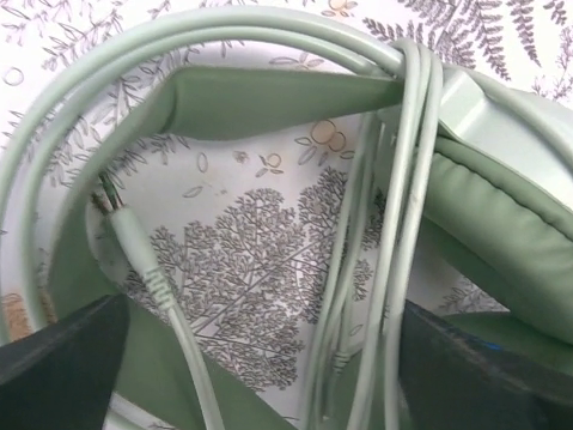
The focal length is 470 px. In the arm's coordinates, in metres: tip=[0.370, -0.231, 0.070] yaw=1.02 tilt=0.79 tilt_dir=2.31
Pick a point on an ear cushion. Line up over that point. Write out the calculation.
Ear cushion: pixel (494, 225)
Where the gripper would land: (226, 279)
Error right in the image ≈ 0.056 m
Error up in the image ≈ 0.027 m
Image right, in the arm's axes = (cos(yaw), sin(yaw)) = (cos(1.02), sin(1.02)) = (0.523, 0.852)
Image up, in the arm's axes = (-sin(yaw), cos(yaw)) = (-0.852, 0.523)
Move = error right · image right + error up · image up = 0.056 · (0.523, 0.852) + 0.027 · (-0.852, 0.523) = (0.006, 0.062) m
New position = tip + move = (0.370, -0.231) + (0.006, 0.062) = (0.376, -0.169) m
Distance to move = √(0.006² + 0.062²) = 0.062 m
Already lined up (within 0.02 m)? 0.062 ≥ 0.02, so no
